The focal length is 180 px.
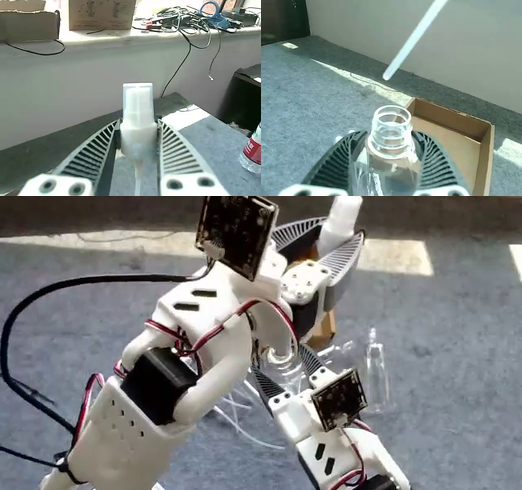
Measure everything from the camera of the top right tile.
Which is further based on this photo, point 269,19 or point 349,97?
point 269,19

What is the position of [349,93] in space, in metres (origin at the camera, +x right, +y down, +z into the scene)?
(-0.110, -0.010, 0.425)

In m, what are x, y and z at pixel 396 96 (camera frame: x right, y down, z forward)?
(0.001, -0.004, 0.435)

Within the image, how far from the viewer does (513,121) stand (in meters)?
0.401

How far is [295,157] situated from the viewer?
0.277 metres

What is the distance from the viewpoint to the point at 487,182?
0.226 m

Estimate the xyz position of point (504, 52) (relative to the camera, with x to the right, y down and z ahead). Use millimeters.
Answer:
(233, -98, 396)

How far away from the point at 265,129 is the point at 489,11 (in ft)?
1.574

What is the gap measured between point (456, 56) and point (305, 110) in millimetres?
362

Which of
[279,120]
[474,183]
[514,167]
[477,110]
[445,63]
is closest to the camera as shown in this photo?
[474,183]

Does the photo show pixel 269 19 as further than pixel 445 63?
Yes

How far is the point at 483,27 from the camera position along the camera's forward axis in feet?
1.306

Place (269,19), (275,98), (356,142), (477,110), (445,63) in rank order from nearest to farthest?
(356,142) < (275,98) < (477,110) < (445,63) < (269,19)

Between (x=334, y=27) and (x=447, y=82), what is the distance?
428mm

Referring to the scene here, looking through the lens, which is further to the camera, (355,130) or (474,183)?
(355,130)

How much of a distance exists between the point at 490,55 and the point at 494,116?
0.137m

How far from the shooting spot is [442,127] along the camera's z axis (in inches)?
14.07

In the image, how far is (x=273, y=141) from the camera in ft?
0.972

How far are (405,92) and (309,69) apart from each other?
271 mm

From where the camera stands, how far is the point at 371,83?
1.540 feet

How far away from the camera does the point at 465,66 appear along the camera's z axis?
1.481 feet

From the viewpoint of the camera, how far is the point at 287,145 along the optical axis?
29.2cm

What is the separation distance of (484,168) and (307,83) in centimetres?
40.6
